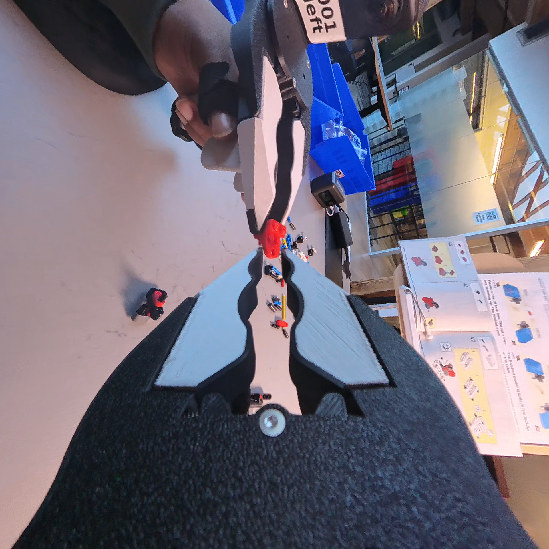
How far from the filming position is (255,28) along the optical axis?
0.127 m

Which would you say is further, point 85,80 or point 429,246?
point 429,246

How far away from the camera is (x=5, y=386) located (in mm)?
133

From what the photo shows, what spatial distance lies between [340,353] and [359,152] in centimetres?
81.8

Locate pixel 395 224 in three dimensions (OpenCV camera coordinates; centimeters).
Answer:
(247.1, -102.1, 471.1)

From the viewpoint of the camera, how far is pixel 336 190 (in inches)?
21.31

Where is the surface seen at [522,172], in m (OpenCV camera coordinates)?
(3.803, -1.569, 3.536)

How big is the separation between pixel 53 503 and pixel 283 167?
18.5 centimetres

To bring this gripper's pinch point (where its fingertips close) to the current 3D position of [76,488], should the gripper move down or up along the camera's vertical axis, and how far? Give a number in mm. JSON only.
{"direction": "down", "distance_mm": 56}

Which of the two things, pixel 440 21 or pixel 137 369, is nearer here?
pixel 137 369

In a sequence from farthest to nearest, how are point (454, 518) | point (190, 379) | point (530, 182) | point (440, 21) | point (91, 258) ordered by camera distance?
point (440, 21), point (530, 182), point (91, 258), point (190, 379), point (454, 518)

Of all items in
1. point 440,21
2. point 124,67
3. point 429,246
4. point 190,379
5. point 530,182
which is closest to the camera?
point 190,379

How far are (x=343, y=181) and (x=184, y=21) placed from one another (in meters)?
0.631

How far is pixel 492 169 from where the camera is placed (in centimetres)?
377.0

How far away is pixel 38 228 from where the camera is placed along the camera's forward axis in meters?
0.155

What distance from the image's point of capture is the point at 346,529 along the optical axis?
38mm

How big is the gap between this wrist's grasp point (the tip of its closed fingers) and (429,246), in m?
0.467

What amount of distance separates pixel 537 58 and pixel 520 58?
0.742 ft

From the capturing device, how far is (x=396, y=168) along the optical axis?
468.1 centimetres

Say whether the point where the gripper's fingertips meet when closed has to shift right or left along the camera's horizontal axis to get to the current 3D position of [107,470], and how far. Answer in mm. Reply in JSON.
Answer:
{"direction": "left", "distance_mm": 33}

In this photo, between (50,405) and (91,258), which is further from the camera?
(91,258)

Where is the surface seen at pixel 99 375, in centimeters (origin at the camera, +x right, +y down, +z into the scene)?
(-12.8, 7.4, 16.9)

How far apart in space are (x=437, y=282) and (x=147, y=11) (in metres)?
0.538

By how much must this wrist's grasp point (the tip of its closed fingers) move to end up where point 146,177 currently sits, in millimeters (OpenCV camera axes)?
(-124, -79, 70)

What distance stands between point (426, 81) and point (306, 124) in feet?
21.984

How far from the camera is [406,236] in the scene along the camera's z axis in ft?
15.090

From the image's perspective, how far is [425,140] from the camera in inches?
173.22
